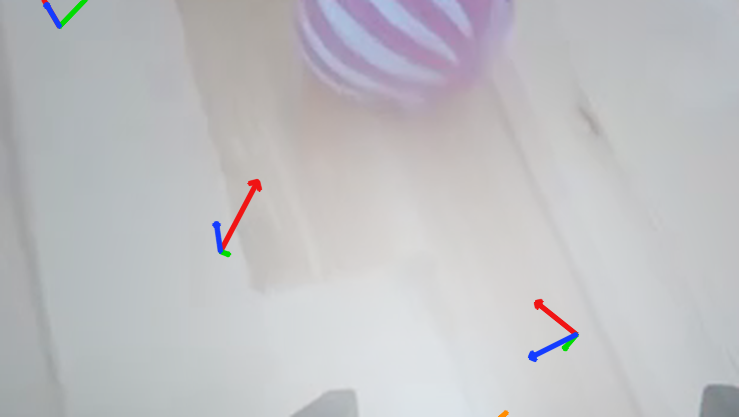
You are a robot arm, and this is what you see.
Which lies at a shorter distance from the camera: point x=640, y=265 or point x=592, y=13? point x=640, y=265
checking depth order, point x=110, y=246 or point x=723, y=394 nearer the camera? point x=723, y=394
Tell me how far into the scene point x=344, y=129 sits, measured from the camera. 209 millimetres
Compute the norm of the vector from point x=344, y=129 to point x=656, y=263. 89 millimetres
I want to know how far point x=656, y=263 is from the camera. 197 millimetres
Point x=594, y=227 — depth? 201 millimetres
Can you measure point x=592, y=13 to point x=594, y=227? 77 millimetres
